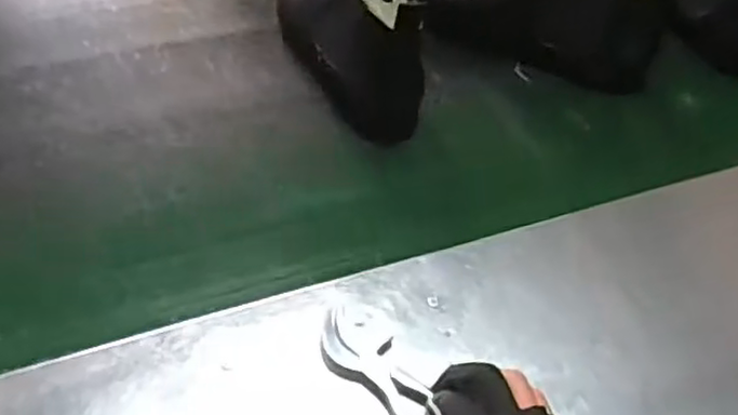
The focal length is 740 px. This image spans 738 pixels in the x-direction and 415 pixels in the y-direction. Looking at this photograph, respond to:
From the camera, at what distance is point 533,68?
0.753 meters

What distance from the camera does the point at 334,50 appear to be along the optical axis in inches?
27.03

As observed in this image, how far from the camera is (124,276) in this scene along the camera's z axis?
59.7 cm

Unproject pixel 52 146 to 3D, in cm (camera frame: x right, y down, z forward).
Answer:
(-28.6, -5.5, 66.1)

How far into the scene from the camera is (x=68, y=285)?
58.3cm

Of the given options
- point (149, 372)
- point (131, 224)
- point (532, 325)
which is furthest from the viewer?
point (131, 224)

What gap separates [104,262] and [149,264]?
3.6 cm

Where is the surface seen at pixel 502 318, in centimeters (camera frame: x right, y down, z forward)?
(10.0, 8.2, 55.8)

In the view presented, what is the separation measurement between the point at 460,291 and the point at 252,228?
187mm

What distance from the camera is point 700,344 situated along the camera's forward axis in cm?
56.3

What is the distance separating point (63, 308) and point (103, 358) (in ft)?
0.290

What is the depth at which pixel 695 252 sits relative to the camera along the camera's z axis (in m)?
0.623

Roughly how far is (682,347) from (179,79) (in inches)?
19.77

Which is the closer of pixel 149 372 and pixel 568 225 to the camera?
pixel 149 372

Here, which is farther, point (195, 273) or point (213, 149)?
point (213, 149)

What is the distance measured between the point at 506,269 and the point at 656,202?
163 mm

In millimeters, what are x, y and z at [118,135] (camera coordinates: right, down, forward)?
(-231, -66, 677)

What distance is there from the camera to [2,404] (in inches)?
18.73

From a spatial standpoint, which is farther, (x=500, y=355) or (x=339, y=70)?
(x=339, y=70)

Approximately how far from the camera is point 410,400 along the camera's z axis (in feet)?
1.622

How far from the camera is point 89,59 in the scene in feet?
2.391

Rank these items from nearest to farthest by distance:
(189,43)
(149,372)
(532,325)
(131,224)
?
(149,372), (532,325), (131,224), (189,43)

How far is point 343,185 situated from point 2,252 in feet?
0.938
